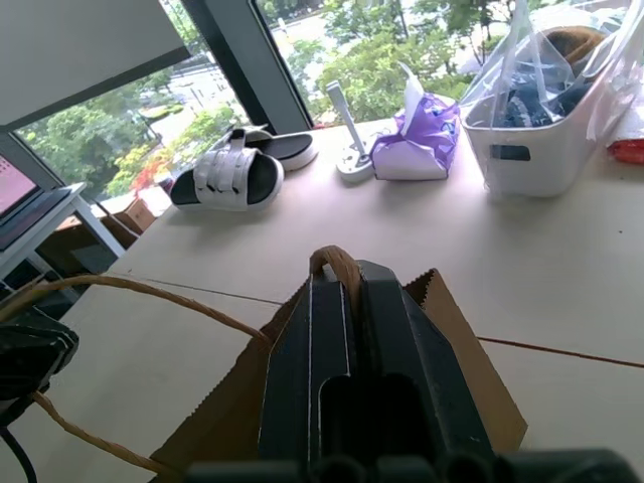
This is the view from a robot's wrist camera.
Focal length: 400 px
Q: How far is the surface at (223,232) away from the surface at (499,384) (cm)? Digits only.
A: 48.7
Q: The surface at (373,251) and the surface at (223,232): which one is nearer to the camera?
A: surface at (373,251)
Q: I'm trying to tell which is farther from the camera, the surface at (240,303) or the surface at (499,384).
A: surface at (240,303)
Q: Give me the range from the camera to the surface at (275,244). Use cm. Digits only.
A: 53.5
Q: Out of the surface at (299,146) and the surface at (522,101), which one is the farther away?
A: surface at (299,146)
